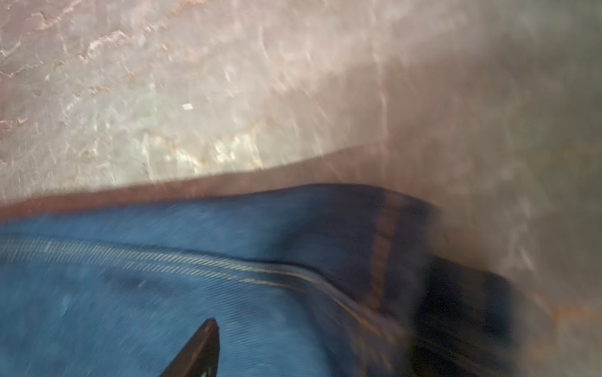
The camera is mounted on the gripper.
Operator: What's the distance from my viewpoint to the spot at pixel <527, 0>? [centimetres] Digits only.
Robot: 9.7
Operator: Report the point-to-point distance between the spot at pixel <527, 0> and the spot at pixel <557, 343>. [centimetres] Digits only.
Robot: 11.2
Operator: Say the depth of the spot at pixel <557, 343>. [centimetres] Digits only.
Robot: 9.2
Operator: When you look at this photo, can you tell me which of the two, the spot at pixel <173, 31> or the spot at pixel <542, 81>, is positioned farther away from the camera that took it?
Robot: spot at pixel <173, 31>
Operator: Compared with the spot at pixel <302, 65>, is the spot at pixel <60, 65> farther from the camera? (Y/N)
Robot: Y.
